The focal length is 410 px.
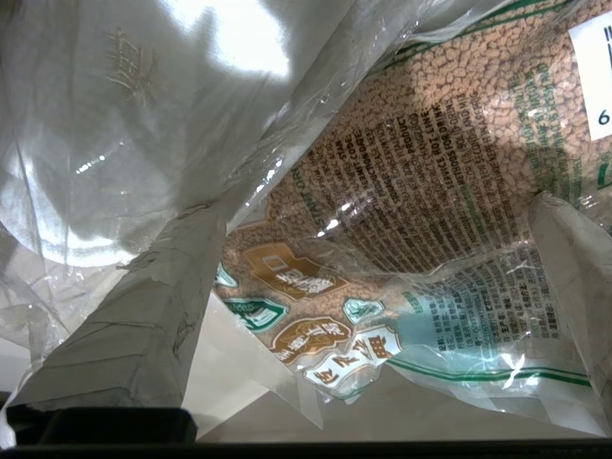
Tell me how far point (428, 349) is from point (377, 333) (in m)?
0.025

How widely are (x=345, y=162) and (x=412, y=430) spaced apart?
229mm

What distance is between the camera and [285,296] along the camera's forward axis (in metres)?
0.173

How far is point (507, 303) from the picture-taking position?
15.3cm

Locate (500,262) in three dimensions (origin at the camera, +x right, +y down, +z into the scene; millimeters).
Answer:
(70, 12, 142)

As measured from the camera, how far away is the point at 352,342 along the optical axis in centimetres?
19.6

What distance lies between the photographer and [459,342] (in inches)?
6.86

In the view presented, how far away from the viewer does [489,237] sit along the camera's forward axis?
0.453 feet

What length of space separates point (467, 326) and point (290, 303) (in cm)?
7.6

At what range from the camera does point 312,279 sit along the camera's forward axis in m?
0.166

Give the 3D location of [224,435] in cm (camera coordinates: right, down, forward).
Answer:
(-8.2, 21.0, 42.5)

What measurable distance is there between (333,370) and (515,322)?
0.309 feet

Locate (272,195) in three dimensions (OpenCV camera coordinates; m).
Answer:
(-0.011, -0.011, 0.139)

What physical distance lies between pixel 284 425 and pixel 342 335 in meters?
0.208

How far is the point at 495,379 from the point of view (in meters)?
0.172

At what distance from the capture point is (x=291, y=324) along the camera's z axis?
18.5 centimetres

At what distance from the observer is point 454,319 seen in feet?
0.554

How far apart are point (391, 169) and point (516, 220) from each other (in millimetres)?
48
